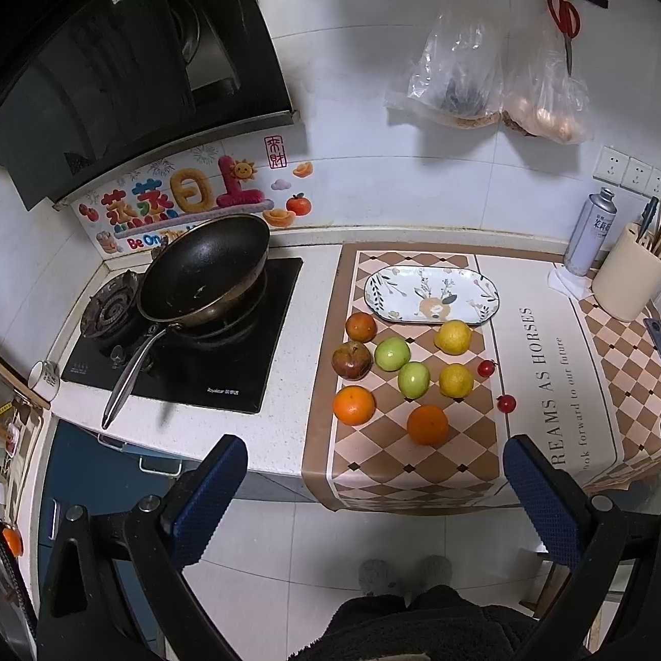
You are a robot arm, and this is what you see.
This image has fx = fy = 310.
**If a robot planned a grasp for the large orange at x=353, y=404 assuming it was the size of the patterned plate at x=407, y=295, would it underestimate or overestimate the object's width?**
overestimate

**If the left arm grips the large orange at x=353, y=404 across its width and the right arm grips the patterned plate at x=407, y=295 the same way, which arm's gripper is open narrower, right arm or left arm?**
left arm

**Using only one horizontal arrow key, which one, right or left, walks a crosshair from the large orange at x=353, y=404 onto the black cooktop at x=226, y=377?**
left

